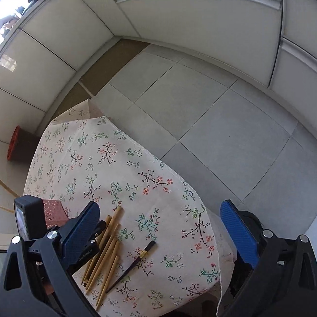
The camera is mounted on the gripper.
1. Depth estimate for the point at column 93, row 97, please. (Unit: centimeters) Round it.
81 cm, roughly.
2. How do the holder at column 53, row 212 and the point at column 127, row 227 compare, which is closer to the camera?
The point at column 127, row 227.
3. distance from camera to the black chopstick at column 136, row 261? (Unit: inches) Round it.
Close to 8 in.
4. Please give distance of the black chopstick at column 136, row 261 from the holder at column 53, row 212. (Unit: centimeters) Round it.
Roughly 23 cm.
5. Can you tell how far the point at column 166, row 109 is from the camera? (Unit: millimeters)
I'd say 580 mm.
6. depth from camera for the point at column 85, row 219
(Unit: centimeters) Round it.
Around 8 cm.
